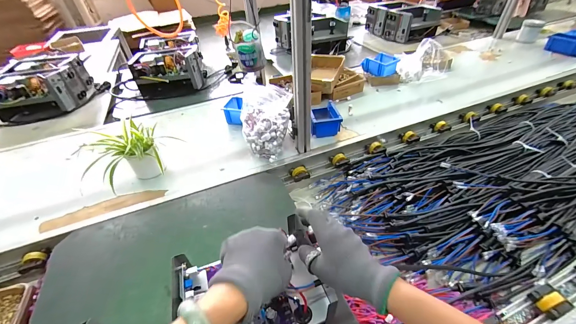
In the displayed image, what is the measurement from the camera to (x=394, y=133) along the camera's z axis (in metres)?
0.942

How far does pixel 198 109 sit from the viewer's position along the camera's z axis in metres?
1.106

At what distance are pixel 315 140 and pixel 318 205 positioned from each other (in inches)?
9.66

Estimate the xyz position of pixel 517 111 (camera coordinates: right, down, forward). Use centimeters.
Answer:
(93.7, -20.5, 104.4)

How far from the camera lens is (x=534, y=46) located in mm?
1392

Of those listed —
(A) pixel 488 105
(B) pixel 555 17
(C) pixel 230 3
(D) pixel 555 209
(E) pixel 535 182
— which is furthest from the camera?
(B) pixel 555 17

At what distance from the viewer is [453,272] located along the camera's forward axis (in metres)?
0.607

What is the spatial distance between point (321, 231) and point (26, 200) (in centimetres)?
95.8

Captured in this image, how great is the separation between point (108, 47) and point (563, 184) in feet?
8.269

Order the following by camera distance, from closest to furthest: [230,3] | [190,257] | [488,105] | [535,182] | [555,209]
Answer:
[190,257] < [555,209] < [535,182] < [488,105] < [230,3]

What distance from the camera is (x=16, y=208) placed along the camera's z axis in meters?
0.769

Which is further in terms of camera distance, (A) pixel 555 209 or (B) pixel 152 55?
(B) pixel 152 55

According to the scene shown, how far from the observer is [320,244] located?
34.0 centimetres

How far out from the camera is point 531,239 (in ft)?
2.046

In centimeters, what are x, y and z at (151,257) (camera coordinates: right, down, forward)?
(-32.3, 22.6, 60.3)

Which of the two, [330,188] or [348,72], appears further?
[348,72]

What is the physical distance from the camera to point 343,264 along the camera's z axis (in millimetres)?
315

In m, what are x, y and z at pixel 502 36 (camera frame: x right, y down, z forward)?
(1.264, -0.737, 1.501)

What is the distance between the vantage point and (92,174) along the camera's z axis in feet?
2.347

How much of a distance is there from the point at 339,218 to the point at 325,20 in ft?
3.875

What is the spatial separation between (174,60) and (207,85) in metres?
0.177

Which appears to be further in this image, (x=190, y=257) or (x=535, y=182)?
(x=535, y=182)

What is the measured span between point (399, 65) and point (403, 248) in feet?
3.043
